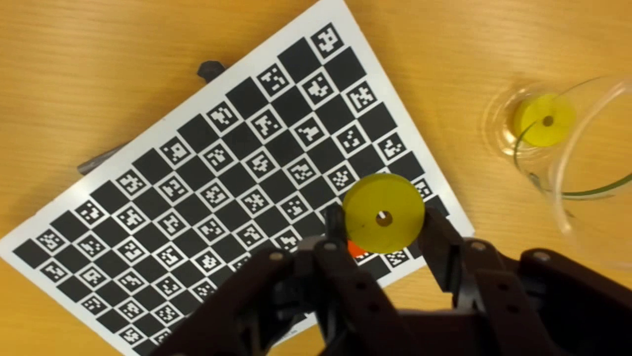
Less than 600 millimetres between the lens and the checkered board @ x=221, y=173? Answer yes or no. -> Yes
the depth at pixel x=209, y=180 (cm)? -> The camera sees pixel x=209, y=180 at a depth of 24.9 centimetres.
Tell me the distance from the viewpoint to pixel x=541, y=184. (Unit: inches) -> From the viewpoint of this photo, pixel x=541, y=184 is 10.3 inches away.
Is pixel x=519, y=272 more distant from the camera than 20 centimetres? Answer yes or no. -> No
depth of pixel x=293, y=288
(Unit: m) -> Pixel x=293, y=288 sits 0.116 metres from the camera.
